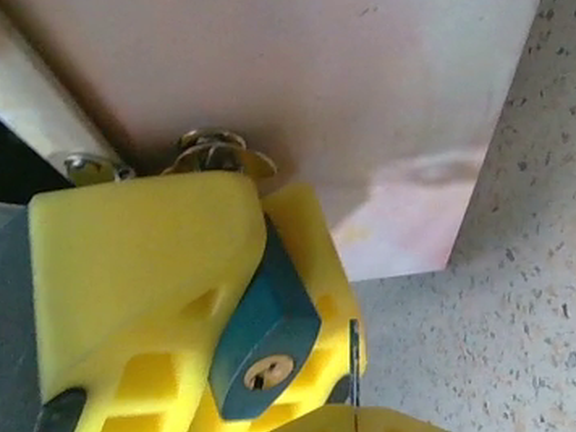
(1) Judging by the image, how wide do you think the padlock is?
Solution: 1.3 cm
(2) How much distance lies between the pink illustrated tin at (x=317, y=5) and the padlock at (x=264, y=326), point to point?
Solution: 4.6 cm
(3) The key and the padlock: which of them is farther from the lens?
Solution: the key
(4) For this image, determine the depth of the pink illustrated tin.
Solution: 8.6 cm
